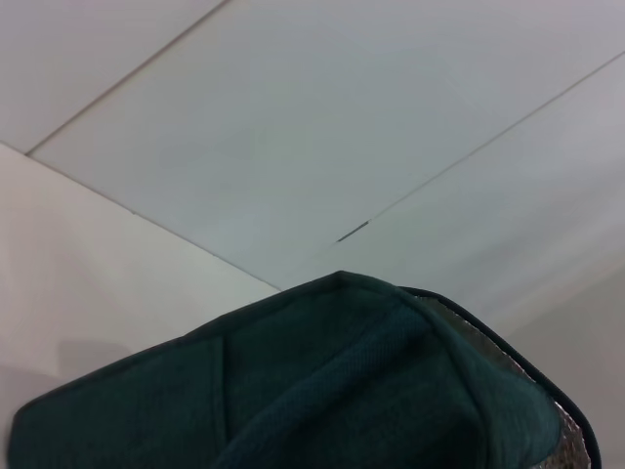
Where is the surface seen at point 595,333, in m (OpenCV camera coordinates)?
(0.797, 0.266, 1.660)

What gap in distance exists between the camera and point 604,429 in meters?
1.604

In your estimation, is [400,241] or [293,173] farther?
[400,241]

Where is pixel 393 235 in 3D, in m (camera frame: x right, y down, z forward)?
(0.114, -0.002, 0.782)

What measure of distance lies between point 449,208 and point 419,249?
0.309 feet

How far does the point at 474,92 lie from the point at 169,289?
0.345m

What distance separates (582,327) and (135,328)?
155.9 centimetres

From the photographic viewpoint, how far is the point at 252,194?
563 millimetres

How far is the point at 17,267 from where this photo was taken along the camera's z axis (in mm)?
331

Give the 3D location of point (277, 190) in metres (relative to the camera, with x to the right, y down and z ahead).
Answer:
(-0.028, -0.046, 0.574)

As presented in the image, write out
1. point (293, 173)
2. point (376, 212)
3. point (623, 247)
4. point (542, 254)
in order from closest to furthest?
point (293, 173)
point (376, 212)
point (542, 254)
point (623, 247)

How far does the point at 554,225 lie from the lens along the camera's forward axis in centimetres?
104.1

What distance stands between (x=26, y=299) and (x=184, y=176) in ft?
0.654

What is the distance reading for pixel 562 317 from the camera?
66.70 inches

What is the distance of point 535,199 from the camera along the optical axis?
2.944ft

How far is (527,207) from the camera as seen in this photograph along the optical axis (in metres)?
0.910

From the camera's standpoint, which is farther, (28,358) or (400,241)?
(400,241)

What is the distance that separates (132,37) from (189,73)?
0.051 metres

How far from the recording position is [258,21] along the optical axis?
1.309 ft

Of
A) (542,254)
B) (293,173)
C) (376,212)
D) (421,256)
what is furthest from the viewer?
(542,254)

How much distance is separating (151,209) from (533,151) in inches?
19.32

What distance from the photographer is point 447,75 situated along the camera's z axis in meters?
0.542

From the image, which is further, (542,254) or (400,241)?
(542,254)
